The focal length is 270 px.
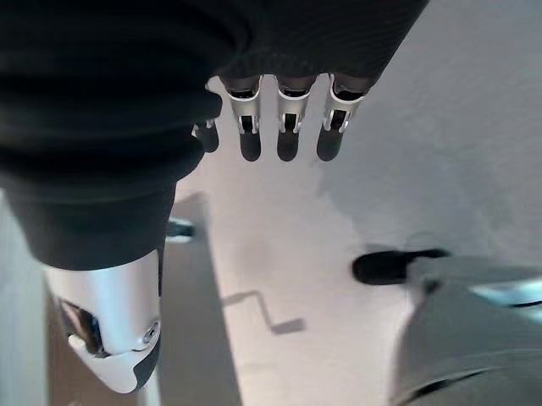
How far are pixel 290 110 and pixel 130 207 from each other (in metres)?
0.127

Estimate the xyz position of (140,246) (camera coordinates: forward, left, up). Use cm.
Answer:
(7.6, 3.3, -0.9)

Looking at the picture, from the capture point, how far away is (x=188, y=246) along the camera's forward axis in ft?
2.422

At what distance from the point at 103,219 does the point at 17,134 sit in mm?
23

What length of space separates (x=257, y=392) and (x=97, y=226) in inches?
27.88

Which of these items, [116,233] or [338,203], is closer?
[116,233]

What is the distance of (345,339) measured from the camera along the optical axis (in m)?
0.592

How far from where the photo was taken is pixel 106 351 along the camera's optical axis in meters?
0.143

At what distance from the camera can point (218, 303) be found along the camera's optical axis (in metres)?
0.690

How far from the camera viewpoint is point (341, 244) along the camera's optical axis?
2.036 feet

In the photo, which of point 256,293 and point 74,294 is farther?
point 256,293

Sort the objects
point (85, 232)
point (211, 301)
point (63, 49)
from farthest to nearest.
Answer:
point (211, 301)
point (85, 232)
point (63, 49)

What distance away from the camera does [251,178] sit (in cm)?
70.7

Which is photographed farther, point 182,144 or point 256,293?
point 256,293

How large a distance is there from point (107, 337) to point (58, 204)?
0.058 meters

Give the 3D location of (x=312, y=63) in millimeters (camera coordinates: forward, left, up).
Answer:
(74, -15, 42)

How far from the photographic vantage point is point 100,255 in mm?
70

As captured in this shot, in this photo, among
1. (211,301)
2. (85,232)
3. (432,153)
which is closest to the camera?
(85,232)

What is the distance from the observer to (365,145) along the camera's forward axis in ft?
2.056

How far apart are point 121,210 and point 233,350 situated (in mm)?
690

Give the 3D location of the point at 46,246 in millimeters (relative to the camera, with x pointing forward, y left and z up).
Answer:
(65, 51, -8)

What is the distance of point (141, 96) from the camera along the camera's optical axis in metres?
0.048

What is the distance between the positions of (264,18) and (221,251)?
669 millimetres
